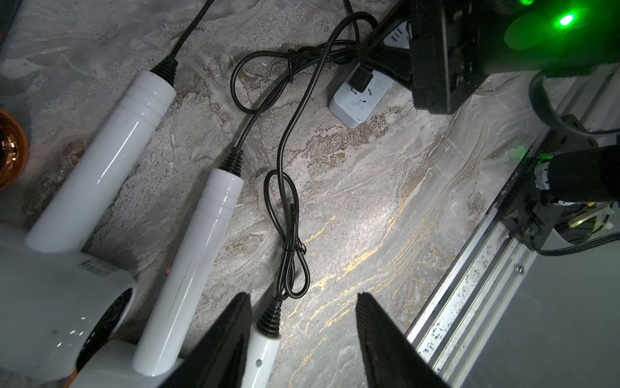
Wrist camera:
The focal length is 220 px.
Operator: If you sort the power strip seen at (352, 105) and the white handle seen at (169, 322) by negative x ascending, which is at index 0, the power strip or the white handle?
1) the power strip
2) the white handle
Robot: 1
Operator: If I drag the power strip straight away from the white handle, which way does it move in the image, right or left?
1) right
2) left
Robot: 1
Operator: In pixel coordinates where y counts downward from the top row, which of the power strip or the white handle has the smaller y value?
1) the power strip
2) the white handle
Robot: 1
